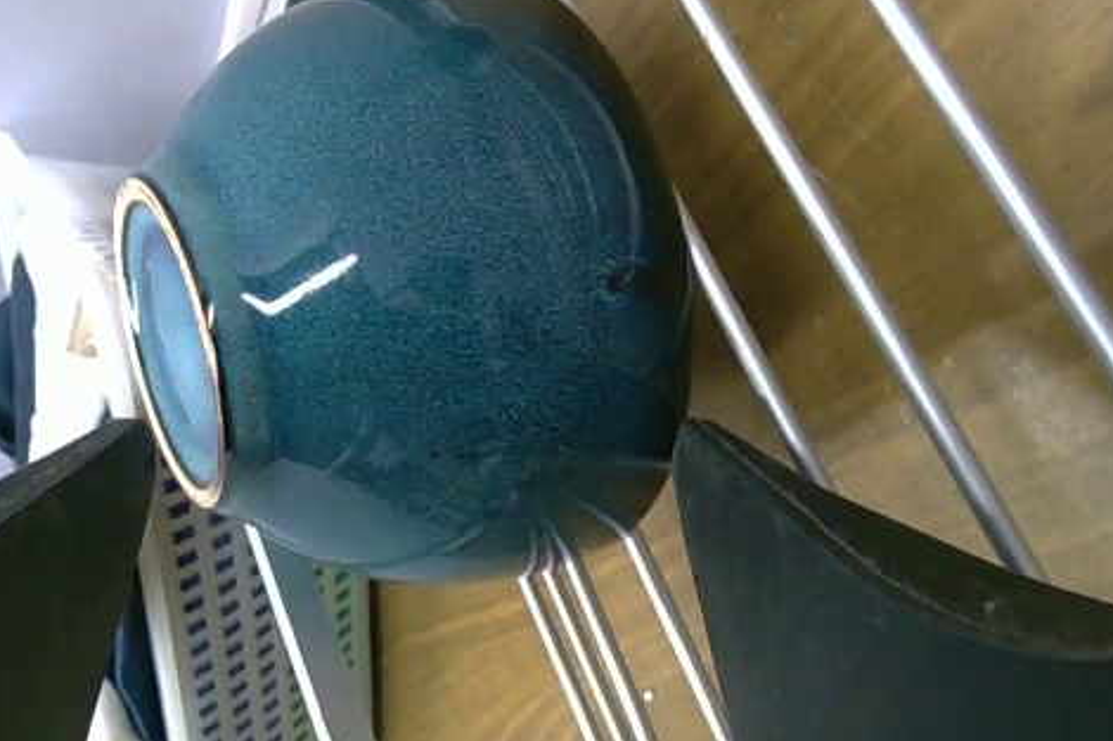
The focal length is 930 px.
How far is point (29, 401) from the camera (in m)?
0.490
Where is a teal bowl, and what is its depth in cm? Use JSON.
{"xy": [406, 280], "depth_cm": 13.1}
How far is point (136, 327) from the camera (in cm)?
17.1
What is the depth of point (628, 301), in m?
0.136
